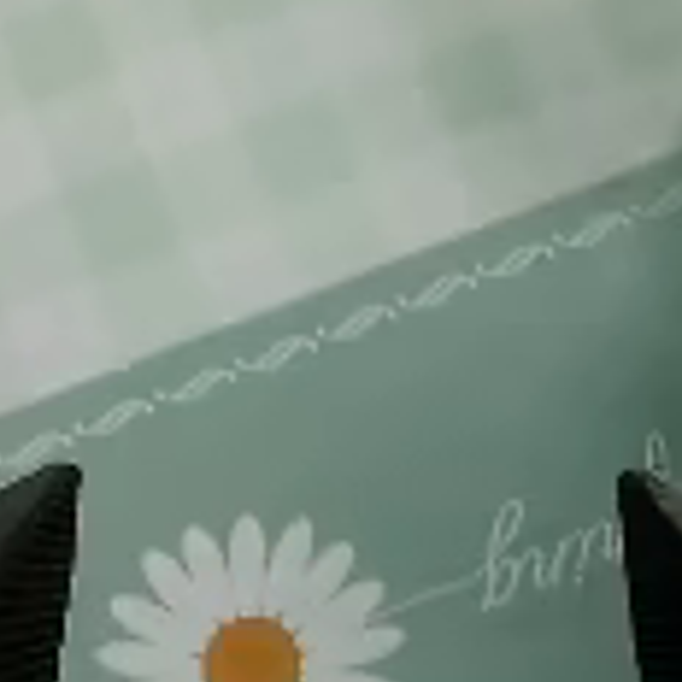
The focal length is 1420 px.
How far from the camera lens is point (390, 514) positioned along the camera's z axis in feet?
1.841

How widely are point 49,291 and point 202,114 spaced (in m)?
0.095

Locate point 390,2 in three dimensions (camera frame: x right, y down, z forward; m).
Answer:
(0.021, -0.141, 0.585)

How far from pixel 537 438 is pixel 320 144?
148 mm

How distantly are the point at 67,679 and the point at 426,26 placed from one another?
0.299 metres

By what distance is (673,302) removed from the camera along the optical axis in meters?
0.571

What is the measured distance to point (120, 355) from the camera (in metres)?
0.567

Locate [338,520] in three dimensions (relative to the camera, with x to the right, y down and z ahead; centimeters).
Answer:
(-0.1, 7.1, 56.1)

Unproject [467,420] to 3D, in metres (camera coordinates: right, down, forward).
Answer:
(0.051, 0.032, 0.565)

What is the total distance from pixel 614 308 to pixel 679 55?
0.363ft

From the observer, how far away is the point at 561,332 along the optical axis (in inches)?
22.43

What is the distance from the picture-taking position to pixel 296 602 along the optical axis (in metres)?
0.557

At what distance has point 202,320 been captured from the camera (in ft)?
1.867

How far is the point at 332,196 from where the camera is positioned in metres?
0.575

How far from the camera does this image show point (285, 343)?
568mm

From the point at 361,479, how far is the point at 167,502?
77 millimetres

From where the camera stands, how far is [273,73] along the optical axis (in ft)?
1.908

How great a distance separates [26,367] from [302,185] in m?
0.133
